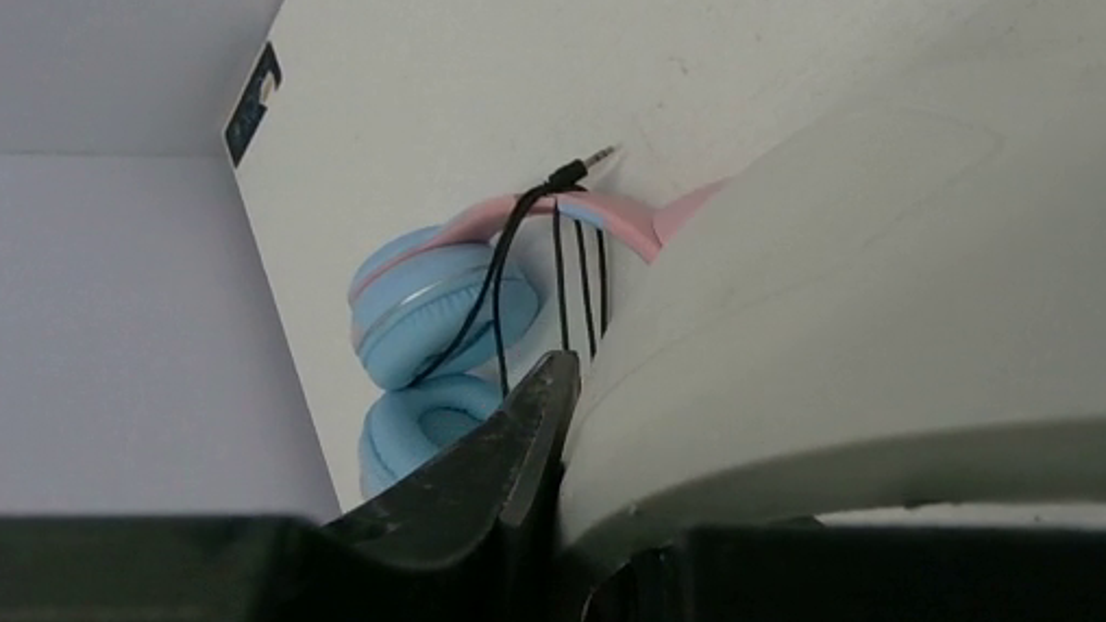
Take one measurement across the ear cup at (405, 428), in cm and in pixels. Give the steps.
Real size ≈ 6.4 cm
Endpoints: (360, 459), (477, 379)
Size in pixels = √((477 − 360)² + (459 − 379)²) = 142 px
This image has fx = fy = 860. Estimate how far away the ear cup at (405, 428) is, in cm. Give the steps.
Depth = focal length × real size / size in pixels = 860 × 6.4 / 142 = 38.8 cm
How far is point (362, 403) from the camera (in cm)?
53.3
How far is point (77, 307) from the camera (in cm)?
55.5
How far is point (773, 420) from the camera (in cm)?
6.0
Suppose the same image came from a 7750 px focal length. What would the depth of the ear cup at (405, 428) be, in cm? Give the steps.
Depth = focal length × real size / size in pixels = 7750 × 6.4 / 142 = 349.3 cm
